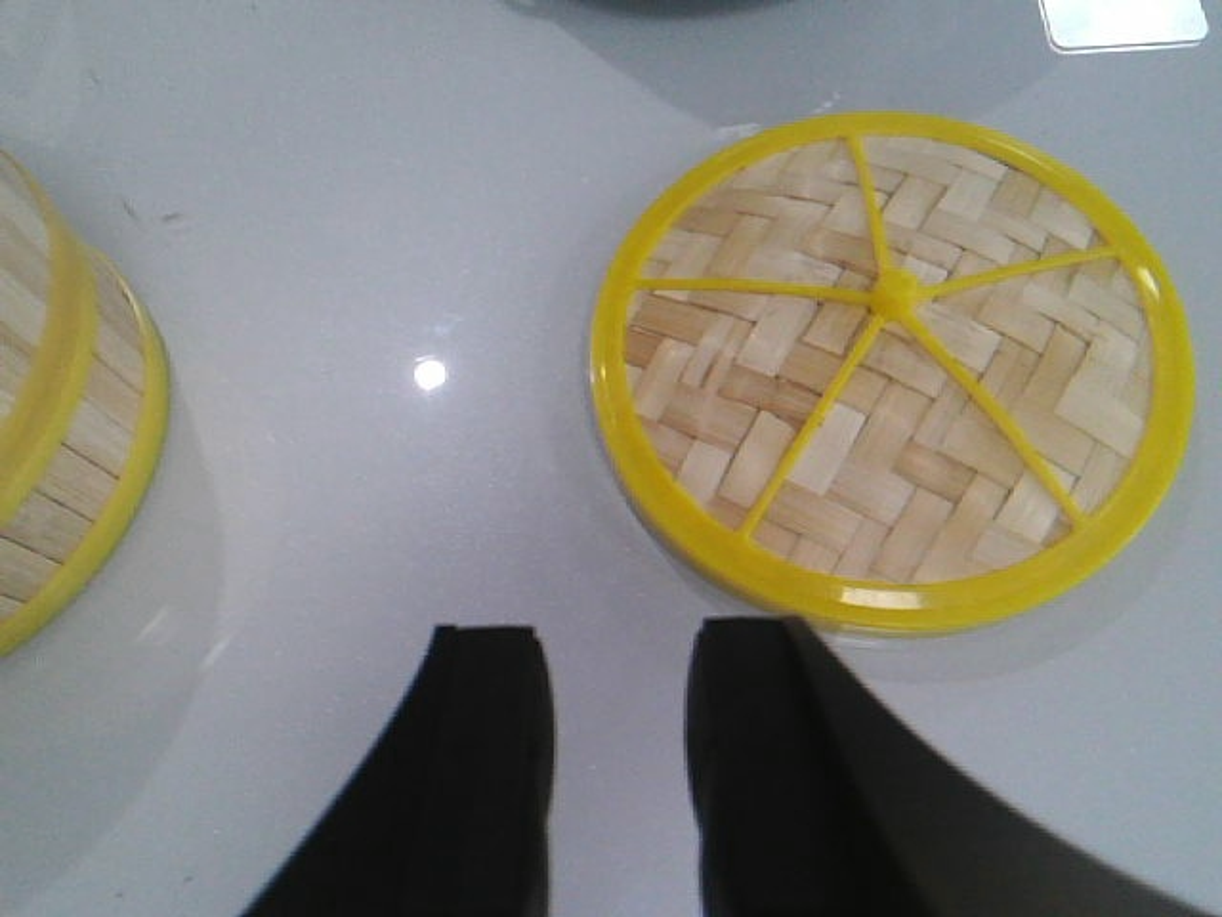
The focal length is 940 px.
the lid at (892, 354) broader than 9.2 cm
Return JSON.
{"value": true}
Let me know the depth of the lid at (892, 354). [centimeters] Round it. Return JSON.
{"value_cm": 33}
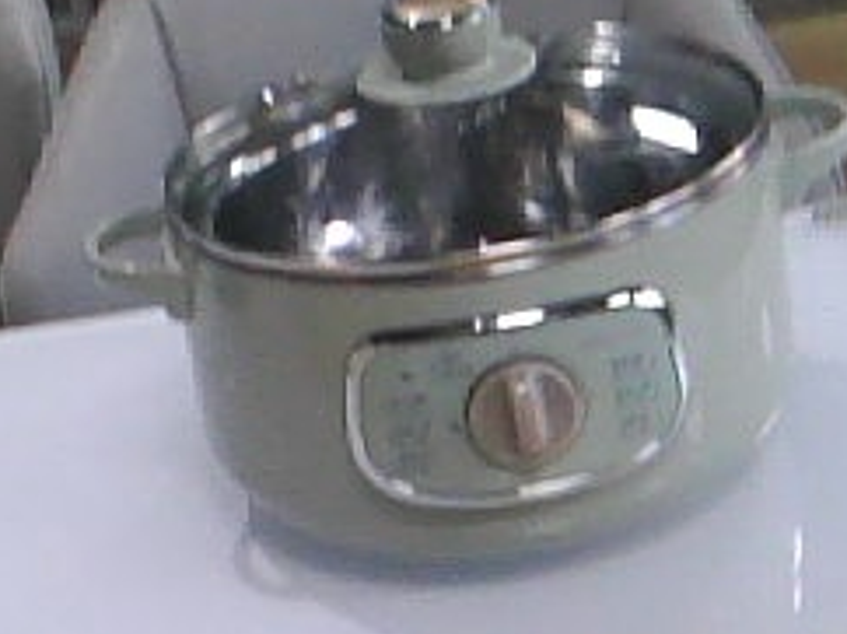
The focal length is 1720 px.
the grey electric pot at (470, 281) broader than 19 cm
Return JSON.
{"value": true}
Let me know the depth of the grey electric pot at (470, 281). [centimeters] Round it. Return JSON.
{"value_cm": 58}
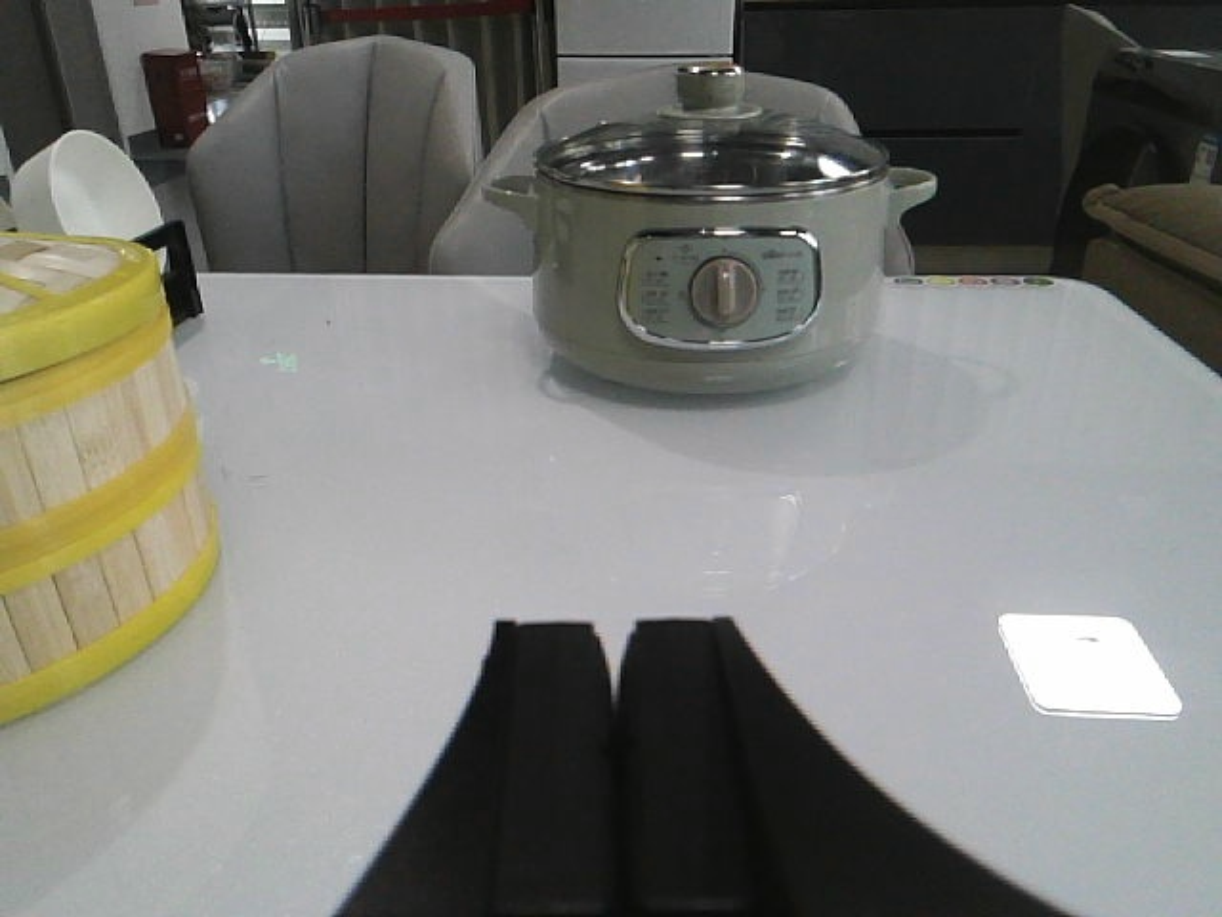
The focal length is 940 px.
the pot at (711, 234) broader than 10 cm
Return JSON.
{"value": true}
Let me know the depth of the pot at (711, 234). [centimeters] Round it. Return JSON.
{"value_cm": 55}
